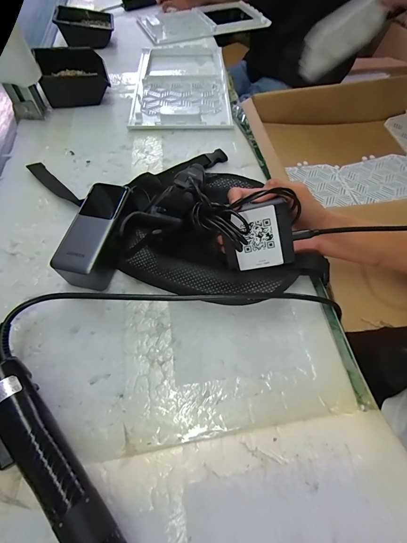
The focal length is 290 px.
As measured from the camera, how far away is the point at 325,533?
0.763 ft

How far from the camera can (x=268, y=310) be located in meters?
0.342

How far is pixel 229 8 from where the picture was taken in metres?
0.977

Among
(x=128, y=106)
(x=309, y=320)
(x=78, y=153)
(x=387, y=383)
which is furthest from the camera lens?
(x=387, y=383)

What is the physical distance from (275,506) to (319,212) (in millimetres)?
293

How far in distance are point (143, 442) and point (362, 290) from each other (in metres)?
0.352

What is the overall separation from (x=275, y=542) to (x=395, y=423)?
269 millimetres

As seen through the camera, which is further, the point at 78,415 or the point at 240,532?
the point at 78,415

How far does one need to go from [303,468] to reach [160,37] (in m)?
1.010

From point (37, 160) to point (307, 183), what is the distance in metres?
0.515

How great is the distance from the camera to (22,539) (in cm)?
23.0

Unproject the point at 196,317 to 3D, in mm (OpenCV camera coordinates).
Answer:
(-9, 54, 341)

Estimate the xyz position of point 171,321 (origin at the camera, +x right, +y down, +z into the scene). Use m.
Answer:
(-0.038, 0.059, 0.338)

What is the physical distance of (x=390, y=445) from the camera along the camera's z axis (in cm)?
26.4

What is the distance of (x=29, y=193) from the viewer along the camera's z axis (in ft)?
1.454

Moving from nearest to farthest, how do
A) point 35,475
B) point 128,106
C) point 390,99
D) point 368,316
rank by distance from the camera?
point 35,475
point 368,316
point 128,106
point 390,99

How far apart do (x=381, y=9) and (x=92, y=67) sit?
0.577m

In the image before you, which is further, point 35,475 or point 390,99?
point 390,99

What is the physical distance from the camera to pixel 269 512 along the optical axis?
0.240 metres

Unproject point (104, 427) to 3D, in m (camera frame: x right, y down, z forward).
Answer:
(-0.096, 0.151, 0.278)

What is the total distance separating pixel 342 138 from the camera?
31.03 inches

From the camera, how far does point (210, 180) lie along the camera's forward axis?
0.441m
